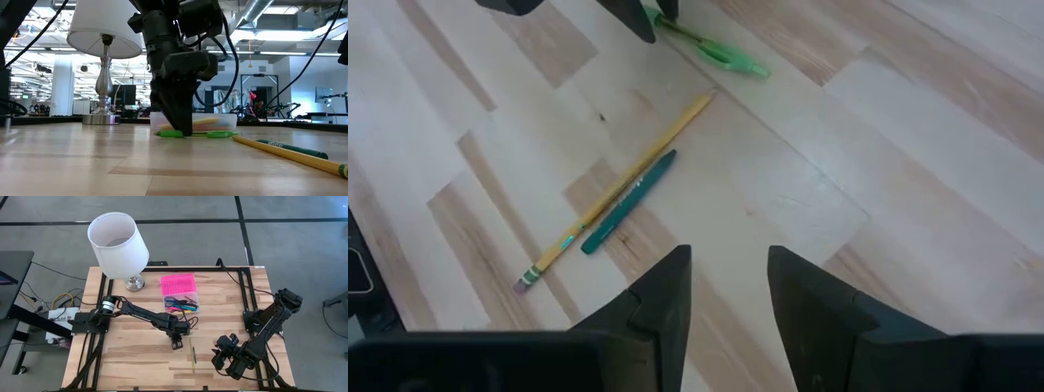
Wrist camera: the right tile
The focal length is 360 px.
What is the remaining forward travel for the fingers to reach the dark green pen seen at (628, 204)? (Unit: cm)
12.2
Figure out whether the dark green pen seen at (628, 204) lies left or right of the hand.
left
